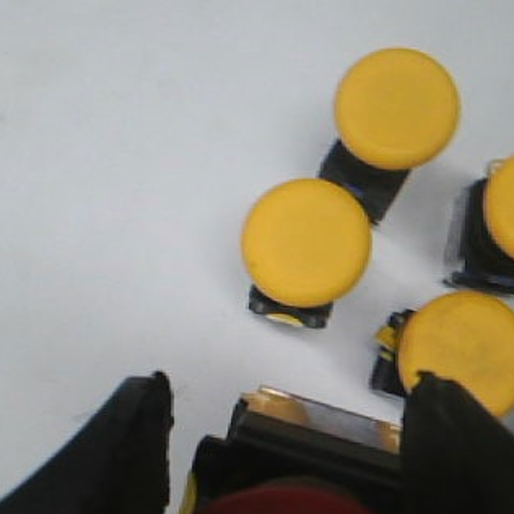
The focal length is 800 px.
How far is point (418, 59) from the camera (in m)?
0.241
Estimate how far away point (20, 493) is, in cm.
8.6
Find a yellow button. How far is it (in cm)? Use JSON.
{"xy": [396, 98], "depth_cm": 23.8}
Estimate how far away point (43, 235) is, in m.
0.306
